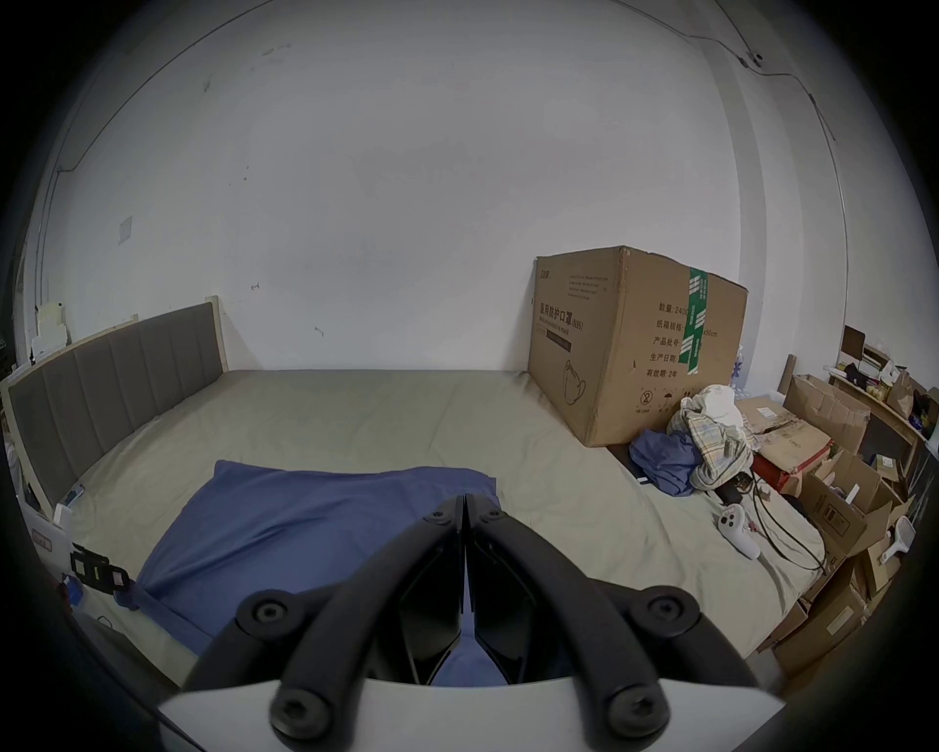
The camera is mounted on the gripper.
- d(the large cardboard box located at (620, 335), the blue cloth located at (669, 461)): 311mm
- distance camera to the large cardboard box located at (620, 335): 567mm
